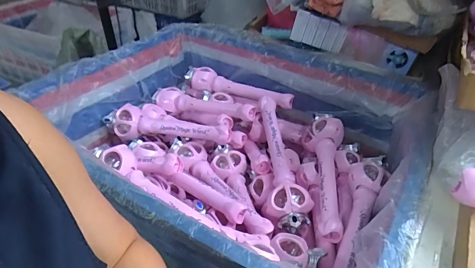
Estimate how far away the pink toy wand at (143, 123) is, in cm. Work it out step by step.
Edge pixels: (102, 120), (227, 126)
Real size ≈ 34.1 cm
Apparent size = √((227 − 102)² + (126 − 120)²) = 125 px
Focal length ≈ 320 px
Distance from the camera = focal length × real size ÷ apparent size = 320 × 34.1 ÷ 125 = 87.3 cm
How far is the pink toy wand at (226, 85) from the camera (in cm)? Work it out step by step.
Edge pixels: (186, 74), (293, 97)
Real size ≈ 33.5 cm
Apparent size = √((293 − 186)² + (97 − 74)²) = 109 px
Distance from the camera = focal length × real size ÷ apparent size = 320 × 33.5 ÷ 109 = 98.3 cm
